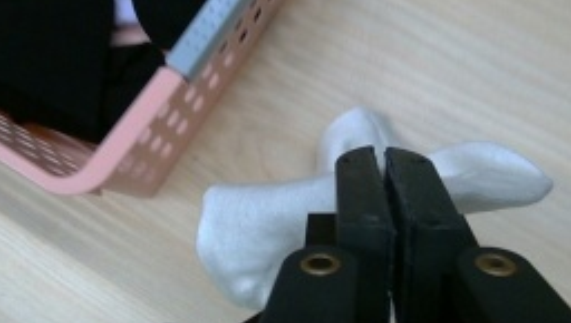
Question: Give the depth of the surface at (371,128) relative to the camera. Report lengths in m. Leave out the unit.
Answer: 0.249

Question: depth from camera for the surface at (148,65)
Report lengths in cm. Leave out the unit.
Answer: 28.8

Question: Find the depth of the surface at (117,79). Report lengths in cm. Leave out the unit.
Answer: 28.6

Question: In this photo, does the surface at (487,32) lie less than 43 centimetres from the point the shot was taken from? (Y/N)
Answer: Y

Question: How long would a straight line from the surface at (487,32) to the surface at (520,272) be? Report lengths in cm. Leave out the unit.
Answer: 24.5

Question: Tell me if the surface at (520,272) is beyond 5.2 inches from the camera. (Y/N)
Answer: N

